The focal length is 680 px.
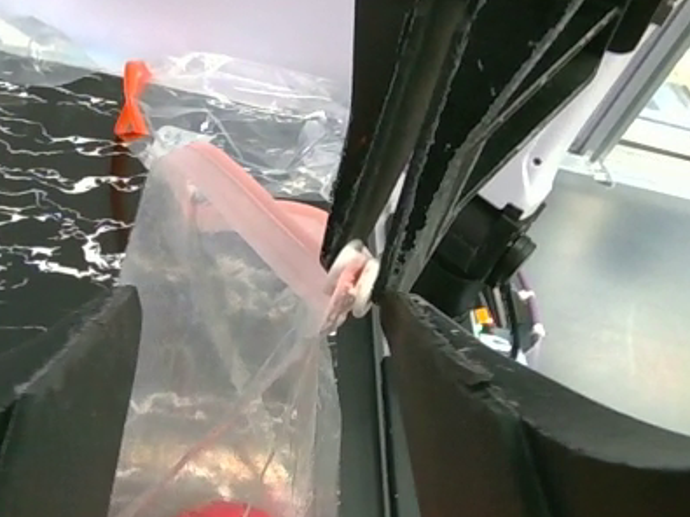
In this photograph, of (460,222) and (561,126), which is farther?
(460,222)

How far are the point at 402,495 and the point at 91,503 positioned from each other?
40.8cm

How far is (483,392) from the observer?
0.10m

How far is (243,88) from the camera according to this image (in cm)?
71.5

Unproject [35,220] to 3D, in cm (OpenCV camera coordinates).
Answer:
(-25.9, -3.1, 54.7)

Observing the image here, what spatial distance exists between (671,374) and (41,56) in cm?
70.0

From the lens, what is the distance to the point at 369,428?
1.721 ft

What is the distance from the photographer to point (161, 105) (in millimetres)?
672

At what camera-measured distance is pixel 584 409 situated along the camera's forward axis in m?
0.09

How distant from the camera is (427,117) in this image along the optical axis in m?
0.14

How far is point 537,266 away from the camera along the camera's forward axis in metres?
0.71

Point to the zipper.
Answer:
(255, 194)

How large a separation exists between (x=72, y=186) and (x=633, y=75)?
2.068 feet

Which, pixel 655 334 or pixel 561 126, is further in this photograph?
pixel 655 334

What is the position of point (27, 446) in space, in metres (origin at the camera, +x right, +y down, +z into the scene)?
(-0.039, 0.023, 0.081)

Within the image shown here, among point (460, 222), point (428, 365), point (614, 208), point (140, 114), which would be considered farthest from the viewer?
point (614, 208)

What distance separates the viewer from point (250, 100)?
71.7 centimetres

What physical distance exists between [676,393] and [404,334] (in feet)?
1.94
